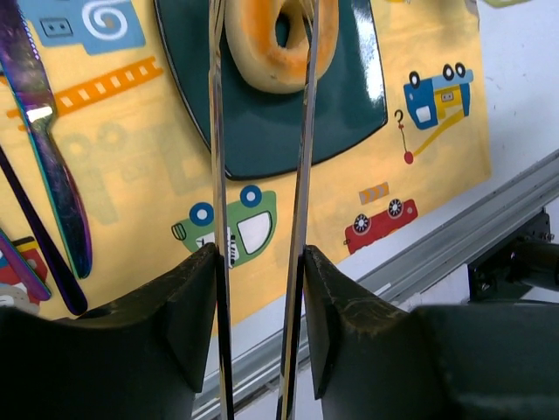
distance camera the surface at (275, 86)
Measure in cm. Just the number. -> 23.5
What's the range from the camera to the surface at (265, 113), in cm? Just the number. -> 25.4
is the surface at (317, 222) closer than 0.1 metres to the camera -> No.
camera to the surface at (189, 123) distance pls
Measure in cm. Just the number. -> 24.6
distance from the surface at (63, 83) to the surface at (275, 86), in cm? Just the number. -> 13.2
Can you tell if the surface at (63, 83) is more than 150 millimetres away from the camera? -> Yes.
